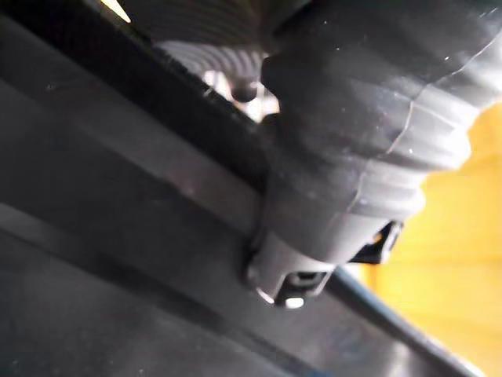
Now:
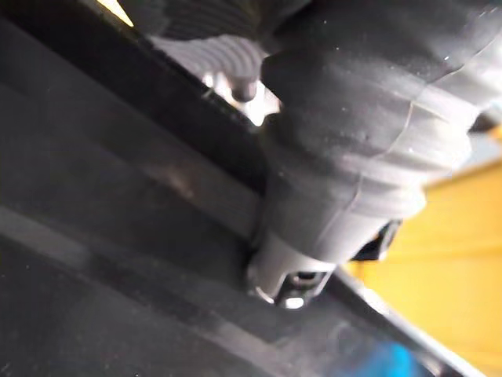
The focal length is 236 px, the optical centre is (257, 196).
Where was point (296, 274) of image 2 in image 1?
on the gripper
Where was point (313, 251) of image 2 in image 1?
on the gripper
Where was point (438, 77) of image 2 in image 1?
on the gripper
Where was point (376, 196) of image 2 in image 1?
moved
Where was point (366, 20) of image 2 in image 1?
on the gripper
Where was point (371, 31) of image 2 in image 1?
on the gripper
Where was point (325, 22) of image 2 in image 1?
on the gripper
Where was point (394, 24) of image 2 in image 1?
on the gripper
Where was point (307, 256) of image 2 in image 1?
on the gripper
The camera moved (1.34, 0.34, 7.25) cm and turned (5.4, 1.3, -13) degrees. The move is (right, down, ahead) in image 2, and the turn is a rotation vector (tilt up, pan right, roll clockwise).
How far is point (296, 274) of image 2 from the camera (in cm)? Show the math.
In image 1: it moves with the camera, so can't triangulate
Depth ≈ 7.3 cm
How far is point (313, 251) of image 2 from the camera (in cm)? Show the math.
In image 1: it moves with the camera, so can't triangulate
Depth ≈ 6.5 cm
